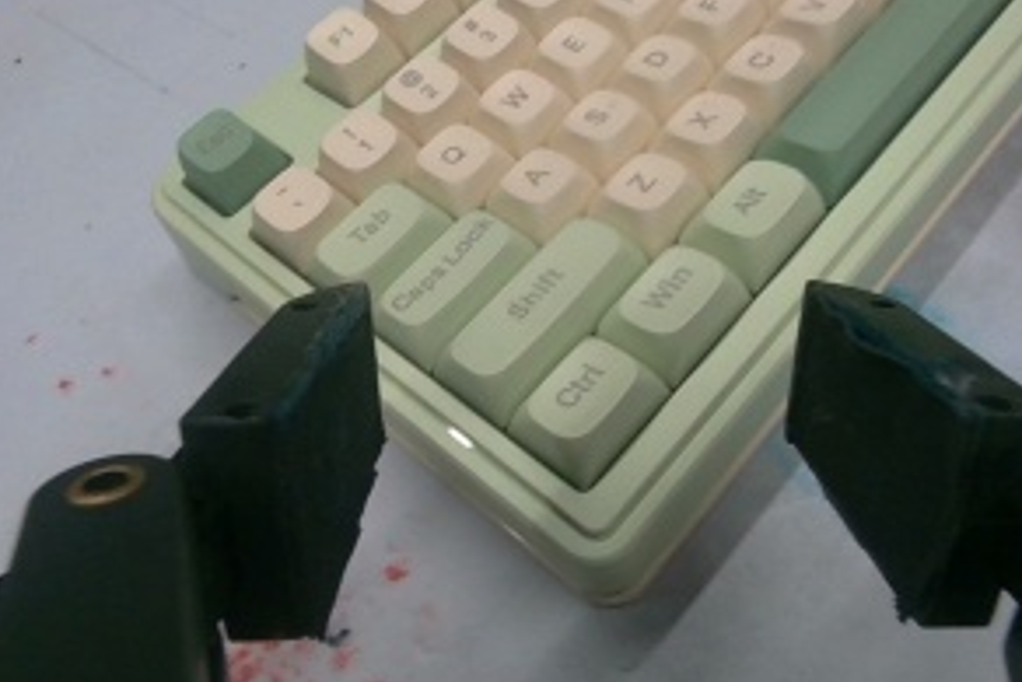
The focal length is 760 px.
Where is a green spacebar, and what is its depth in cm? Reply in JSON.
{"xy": [831, 134], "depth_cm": 13.9}
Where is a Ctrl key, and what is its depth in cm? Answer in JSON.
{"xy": [589, 407], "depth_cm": 12.2}
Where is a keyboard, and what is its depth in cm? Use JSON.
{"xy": [586, 152], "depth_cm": 15.0}
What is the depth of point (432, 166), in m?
0.154
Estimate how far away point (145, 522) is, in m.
0.068
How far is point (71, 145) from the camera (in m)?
0.245
